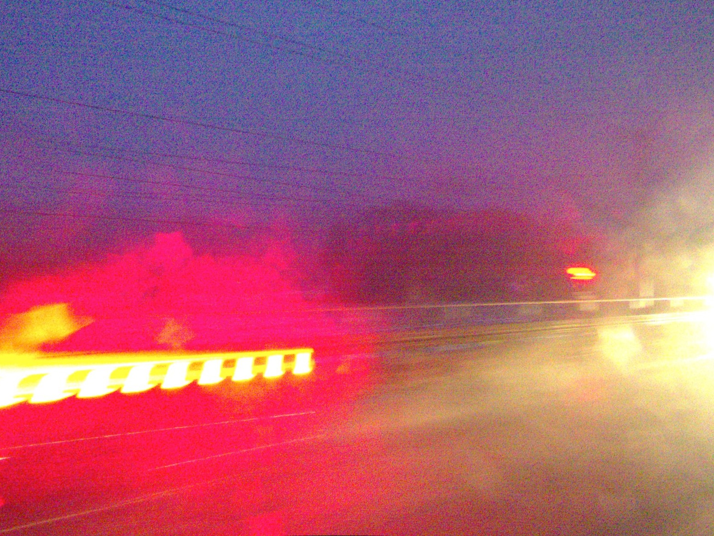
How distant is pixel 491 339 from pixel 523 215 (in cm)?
875

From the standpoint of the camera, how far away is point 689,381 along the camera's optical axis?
6565 millimetres

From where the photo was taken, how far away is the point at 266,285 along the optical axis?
2547 mm

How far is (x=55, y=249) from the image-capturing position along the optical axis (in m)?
2.00

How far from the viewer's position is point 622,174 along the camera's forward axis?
627 inches

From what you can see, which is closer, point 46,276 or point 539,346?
point 46,276

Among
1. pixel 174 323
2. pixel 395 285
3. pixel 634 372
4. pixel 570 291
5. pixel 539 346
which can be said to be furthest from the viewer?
pixel 395 285

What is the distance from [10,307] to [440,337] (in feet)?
21.9

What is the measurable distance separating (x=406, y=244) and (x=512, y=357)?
16.3m

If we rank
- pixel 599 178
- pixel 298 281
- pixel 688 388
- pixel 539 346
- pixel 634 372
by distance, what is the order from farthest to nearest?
pixel 599 178, pixel 539 346, pixel 634 372, pixel 688 388, pixel 298 281

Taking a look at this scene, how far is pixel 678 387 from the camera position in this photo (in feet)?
20.2

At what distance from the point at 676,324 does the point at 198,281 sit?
51.1ft

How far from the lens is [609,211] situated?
53.6 feet

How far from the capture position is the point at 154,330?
2501 mm

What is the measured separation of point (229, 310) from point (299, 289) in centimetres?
52

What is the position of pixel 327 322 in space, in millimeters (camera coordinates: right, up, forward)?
(-183, -319, 2679)

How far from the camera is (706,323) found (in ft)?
47.5

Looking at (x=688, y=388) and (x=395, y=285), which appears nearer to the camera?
(x=688, y=388)

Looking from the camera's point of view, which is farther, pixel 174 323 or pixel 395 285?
pixel 395 285

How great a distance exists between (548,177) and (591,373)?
1182 cm

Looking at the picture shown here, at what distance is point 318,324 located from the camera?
264cm

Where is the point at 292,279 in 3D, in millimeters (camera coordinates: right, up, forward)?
(-397, -68, 2677)

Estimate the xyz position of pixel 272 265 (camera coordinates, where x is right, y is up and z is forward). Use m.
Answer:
(-0.51, 0.01, 2.61)
